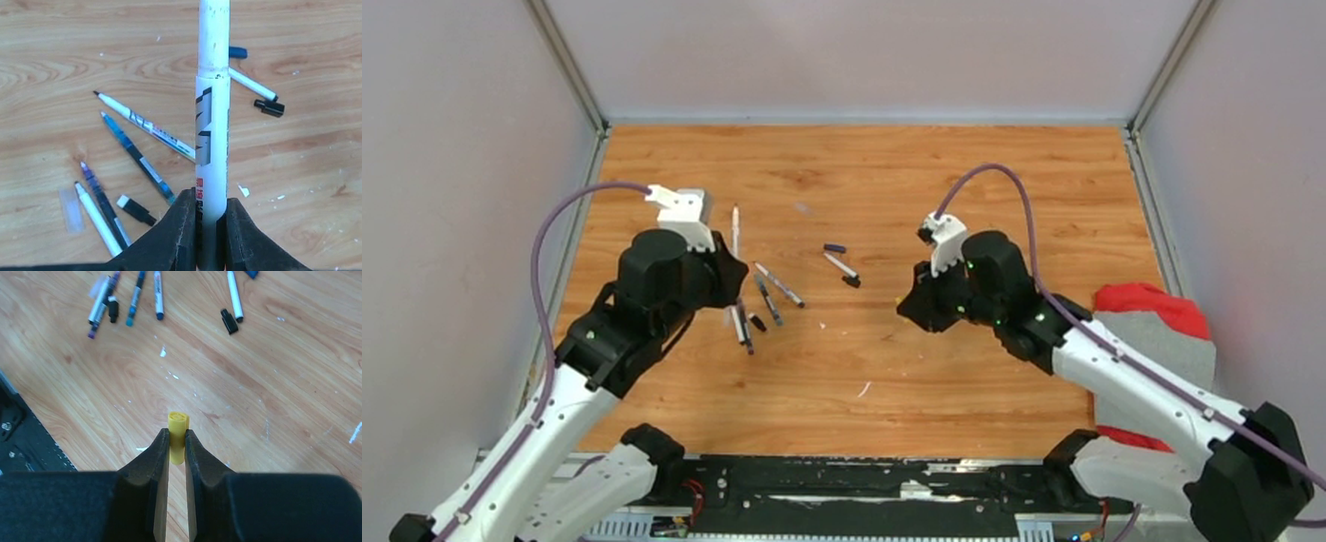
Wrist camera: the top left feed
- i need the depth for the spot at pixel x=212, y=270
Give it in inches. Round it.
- The depth is 5 in.
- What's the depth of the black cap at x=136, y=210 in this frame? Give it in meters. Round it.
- 0.35 m.
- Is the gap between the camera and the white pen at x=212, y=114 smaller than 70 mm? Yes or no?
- No.
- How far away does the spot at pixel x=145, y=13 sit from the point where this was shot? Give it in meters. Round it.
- 0.42 m from the camera.
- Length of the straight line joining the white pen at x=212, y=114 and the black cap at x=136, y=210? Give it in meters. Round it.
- It's about 0.26 m.
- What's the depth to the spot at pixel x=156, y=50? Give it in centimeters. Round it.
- Somewhere near 41 cm.
